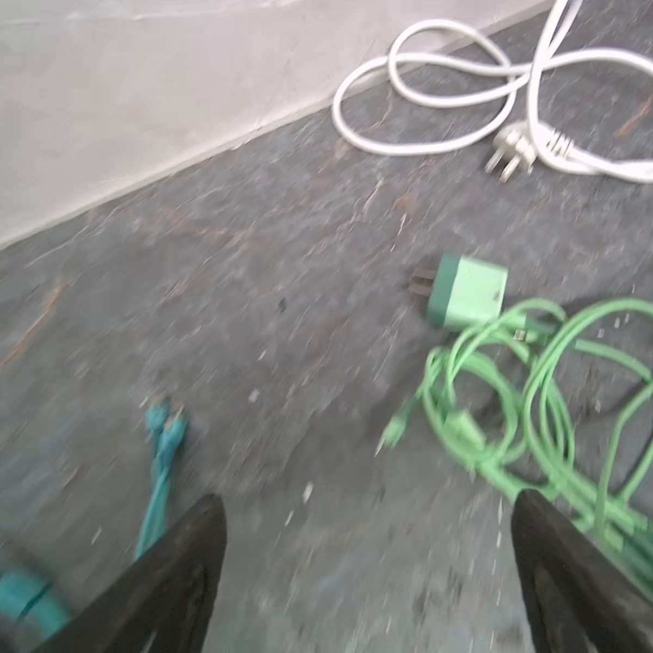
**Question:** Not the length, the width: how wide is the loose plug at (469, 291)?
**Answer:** The loose plug at (469, 291): about 4.6 centimeters.

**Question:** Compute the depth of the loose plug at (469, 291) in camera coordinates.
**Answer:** 23.4 centimeters, roughly.

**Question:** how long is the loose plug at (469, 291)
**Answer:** It comes to about 6.7 centimeters.

